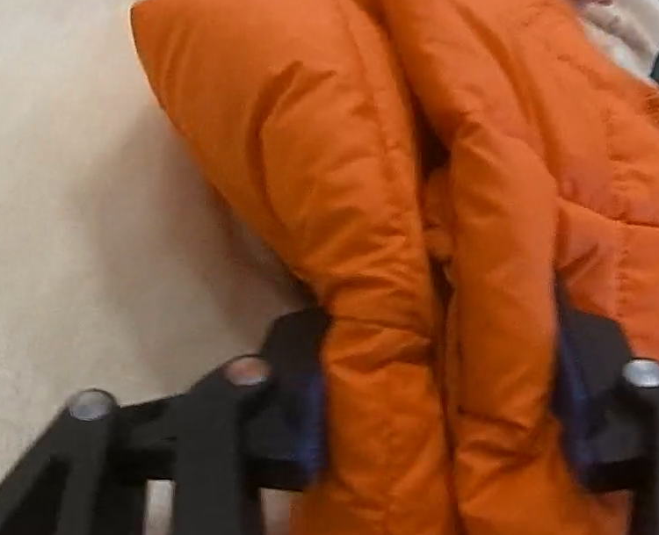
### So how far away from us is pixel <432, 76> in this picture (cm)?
Close to 9.9 cm.

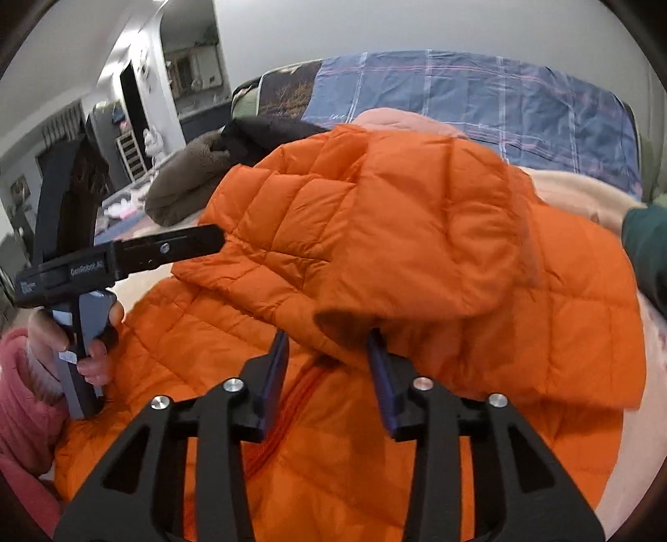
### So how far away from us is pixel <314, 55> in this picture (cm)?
Close to 105.2 cm.

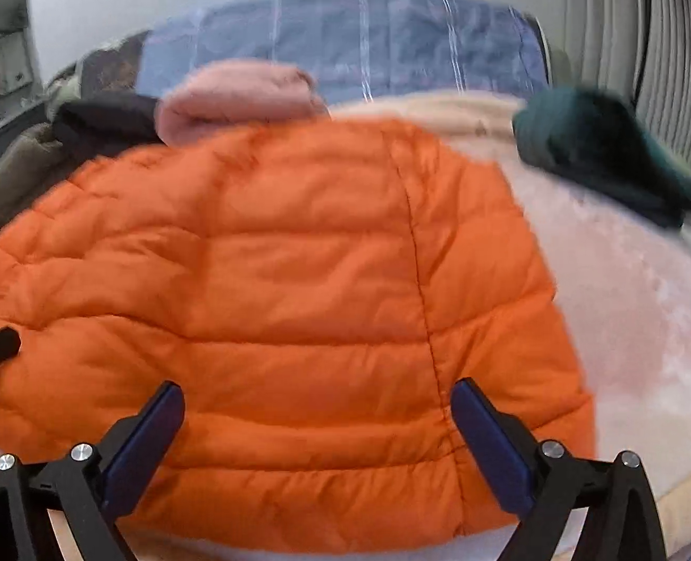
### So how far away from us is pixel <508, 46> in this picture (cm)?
Close to 82.5 cm.

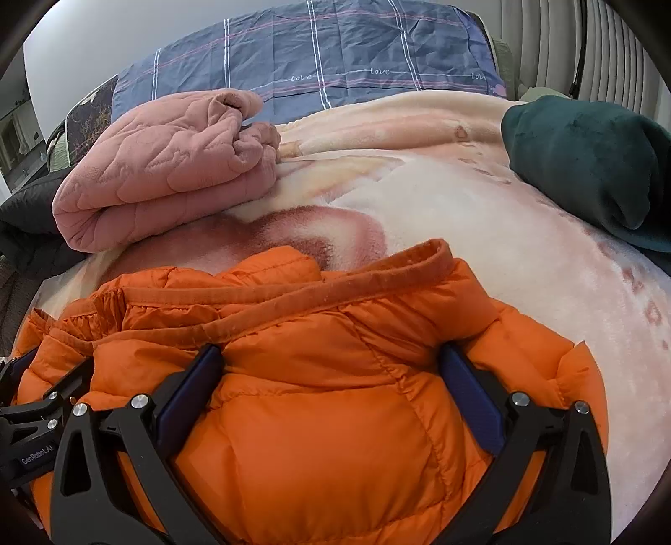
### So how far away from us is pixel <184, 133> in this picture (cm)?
Close to 15.6 cm.

